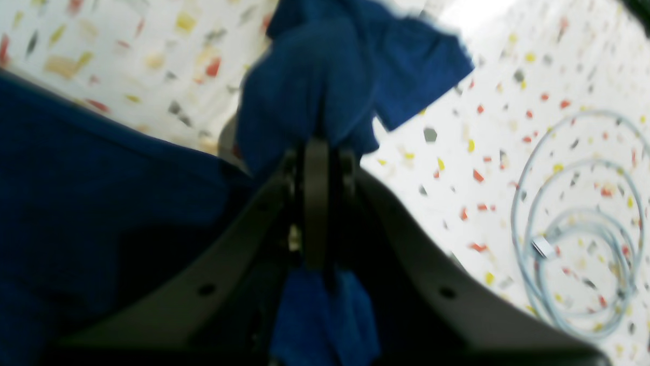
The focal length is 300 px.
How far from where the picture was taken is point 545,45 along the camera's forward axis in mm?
278

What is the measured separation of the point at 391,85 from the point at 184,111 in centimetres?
14.3

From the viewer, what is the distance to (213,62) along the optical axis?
0.204m

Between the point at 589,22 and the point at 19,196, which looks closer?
the point at 19,196

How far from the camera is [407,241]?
7.0cm

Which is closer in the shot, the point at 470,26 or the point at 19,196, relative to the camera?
the point at 19,196

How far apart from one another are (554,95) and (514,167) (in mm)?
85

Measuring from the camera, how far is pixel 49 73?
18.0 cm

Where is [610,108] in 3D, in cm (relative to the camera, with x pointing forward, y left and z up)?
(29.8, -29.2, 7.6)

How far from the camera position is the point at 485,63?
25.9 centimetres

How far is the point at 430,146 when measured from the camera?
0.244m

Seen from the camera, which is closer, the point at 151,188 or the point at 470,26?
the point at 151,188

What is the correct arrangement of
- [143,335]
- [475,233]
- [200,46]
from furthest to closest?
1. [475,233]
2. [200,46]
3. [143,335]

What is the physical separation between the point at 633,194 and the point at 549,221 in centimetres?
11.8

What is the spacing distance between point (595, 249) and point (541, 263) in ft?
0.230

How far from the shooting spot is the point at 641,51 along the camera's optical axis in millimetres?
314

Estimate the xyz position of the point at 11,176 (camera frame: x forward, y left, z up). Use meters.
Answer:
(0.160, 0.173, 0.004)

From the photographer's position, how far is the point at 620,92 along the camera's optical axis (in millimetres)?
302

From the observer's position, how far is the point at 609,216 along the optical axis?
11.48 inches

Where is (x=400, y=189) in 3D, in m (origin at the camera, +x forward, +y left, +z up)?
(0.235, -0.060, -0.005)

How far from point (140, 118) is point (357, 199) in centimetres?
17.1

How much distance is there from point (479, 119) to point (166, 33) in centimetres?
25.2

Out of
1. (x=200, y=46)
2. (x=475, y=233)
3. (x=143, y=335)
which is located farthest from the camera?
(x=475, y=233)
